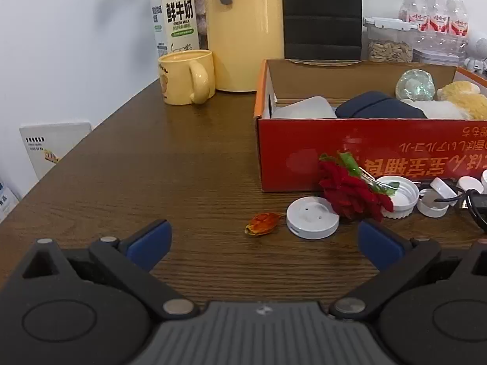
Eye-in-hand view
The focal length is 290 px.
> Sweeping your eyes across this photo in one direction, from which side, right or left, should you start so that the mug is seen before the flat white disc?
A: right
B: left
B
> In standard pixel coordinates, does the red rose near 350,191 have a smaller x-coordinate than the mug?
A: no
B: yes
A
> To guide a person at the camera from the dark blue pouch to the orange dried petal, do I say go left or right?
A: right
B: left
B
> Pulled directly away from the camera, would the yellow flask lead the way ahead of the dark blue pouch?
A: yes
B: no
A
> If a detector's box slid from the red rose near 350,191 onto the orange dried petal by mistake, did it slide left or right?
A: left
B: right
A
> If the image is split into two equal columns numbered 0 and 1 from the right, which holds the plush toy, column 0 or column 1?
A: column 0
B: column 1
A
